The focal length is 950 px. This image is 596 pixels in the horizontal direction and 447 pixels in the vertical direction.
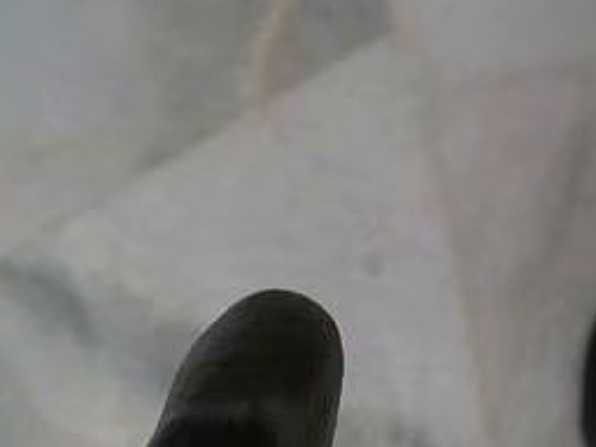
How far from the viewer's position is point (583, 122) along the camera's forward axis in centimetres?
62.2

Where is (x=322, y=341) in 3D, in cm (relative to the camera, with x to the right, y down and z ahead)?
(0.3, 1.2, 9.9)

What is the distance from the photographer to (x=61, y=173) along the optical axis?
0.71 metres

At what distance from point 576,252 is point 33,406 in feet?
1.33

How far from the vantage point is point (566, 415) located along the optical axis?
0.62m

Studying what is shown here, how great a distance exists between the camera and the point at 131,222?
69.7cm

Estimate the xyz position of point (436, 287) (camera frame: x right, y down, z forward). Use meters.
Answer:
(0.095, 0.044, 0.644)

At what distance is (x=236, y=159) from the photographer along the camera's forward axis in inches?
26.73

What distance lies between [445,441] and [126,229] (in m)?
0.27

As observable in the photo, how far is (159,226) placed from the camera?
692mm

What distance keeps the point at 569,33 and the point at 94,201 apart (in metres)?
0.35

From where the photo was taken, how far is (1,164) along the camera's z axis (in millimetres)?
720

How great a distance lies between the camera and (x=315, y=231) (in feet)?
2.18

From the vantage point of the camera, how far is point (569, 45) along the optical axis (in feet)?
2.05

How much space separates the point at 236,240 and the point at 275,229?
29mm

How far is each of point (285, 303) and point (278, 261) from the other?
0.57 meters

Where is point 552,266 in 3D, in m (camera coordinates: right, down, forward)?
(0.172, 0.029, 0.625)

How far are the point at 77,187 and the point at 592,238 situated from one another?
0.36m
